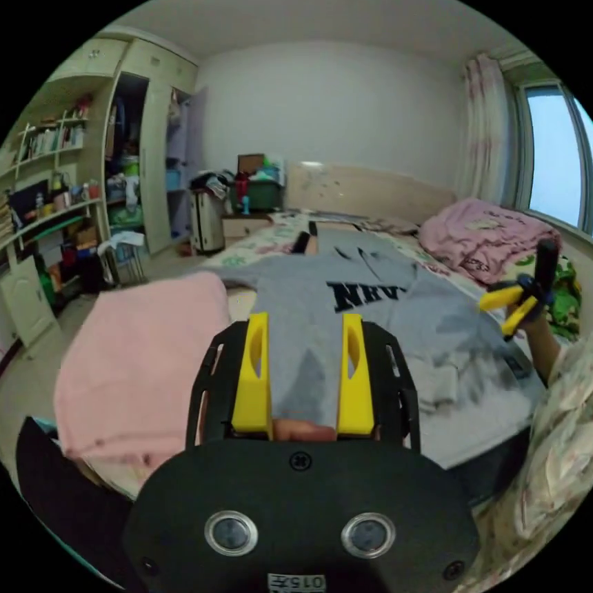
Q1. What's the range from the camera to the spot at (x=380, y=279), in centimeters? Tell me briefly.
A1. 61.9 cm from the camera.

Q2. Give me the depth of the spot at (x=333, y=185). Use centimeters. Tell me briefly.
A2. Close to 219.4 cm.

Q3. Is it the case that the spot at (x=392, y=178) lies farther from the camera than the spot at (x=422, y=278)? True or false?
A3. true

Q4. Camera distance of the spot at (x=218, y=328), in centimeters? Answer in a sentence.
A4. It's 31.7 cm away.

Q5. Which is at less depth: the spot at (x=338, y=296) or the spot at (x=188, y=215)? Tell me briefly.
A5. The spot at (x=338, y=296), by the look of it.

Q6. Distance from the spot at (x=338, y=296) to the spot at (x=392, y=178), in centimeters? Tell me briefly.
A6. Roughly 240.5 cm in a straight line.

